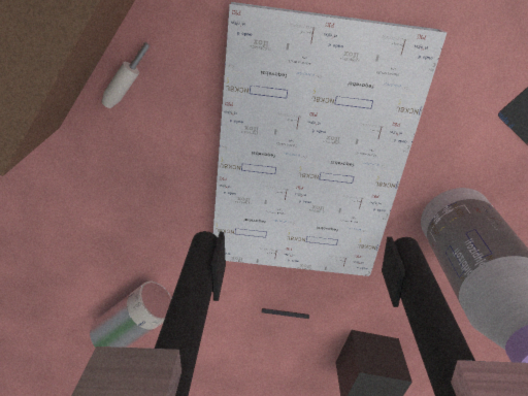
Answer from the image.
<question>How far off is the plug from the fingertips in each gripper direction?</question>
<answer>10.1 centimeters to the left, 4.2 centimeters up, 10.8 centimeters forward</answer>
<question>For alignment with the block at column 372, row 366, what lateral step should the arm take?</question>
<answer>6.4 centimeters to the right</answer>
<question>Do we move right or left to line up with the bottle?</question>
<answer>right</answer>
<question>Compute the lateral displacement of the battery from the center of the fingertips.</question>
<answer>11.7 centimeters to the left</answer>
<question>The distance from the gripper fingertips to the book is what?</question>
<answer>11.3 centimeters</answer>
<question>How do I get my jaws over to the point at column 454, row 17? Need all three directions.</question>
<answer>8.4 centimeters to the right, 7.5 centimeters up, 12.1 centimeters forward</answer>
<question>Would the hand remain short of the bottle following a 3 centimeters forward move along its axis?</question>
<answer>yes</answer>
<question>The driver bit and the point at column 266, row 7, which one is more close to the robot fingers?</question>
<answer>the point at column 266, row 7</answer>
